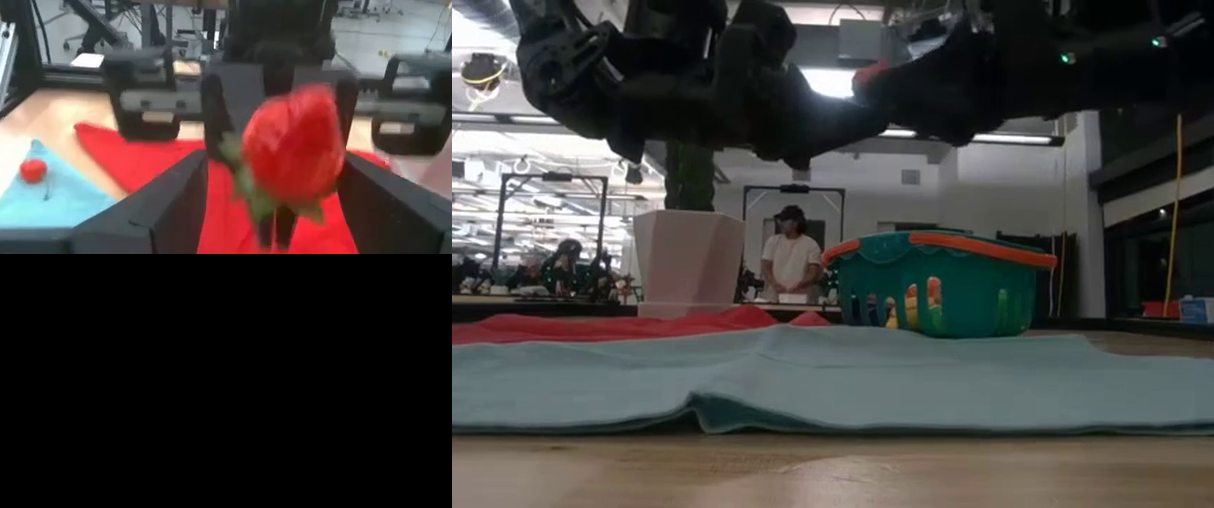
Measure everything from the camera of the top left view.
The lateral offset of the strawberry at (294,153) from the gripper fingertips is 6mm to the right.
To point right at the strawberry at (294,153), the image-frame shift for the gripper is up.
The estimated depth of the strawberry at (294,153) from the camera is 91mm.
